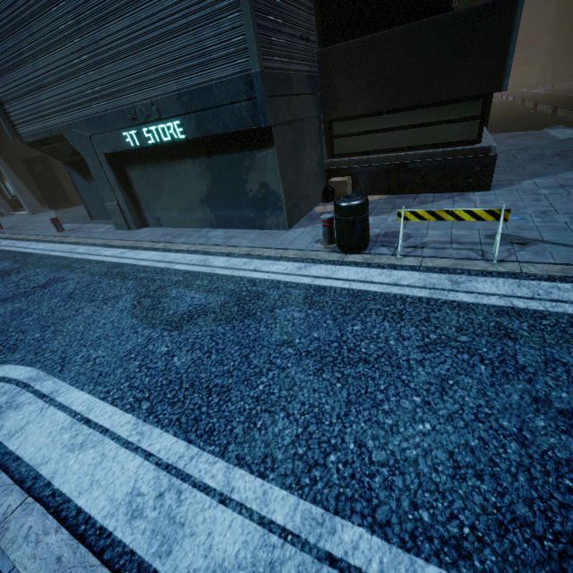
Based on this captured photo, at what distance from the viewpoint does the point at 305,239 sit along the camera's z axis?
602 cm

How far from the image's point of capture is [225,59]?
5090 mm

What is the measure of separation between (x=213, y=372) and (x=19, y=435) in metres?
2.00

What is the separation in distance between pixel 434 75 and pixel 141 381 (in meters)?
8.02

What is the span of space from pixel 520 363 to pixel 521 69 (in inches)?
3859

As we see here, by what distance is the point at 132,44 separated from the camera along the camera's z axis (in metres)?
5.71

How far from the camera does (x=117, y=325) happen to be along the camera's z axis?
172 inches

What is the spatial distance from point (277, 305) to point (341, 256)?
5.59 feet

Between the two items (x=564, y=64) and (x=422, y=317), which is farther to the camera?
(x=564, y=64)

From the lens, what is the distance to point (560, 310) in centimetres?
320

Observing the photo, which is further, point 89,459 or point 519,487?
point 89,459

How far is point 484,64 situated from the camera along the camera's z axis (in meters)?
5.79

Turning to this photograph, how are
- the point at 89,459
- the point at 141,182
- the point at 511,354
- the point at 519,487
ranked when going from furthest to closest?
the point at 141,182 → the point at 511,354 → the point at 89,459 → the point at 519,487

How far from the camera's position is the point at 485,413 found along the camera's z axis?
7.68ft

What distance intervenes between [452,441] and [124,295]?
17.3ft

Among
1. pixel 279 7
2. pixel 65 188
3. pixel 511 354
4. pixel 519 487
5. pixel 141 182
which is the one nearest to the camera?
pixel 519 487

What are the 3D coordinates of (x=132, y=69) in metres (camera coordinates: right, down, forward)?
(-3.24, -4.56, 6.01)

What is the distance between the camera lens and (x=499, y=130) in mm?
14398

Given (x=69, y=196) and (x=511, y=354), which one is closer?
(x=511, y=354)

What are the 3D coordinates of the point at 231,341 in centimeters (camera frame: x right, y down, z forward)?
(-70, 70, 362)

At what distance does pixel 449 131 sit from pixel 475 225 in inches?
125

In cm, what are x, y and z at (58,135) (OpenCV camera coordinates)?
(-662, -438, 832)

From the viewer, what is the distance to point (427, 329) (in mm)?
3271
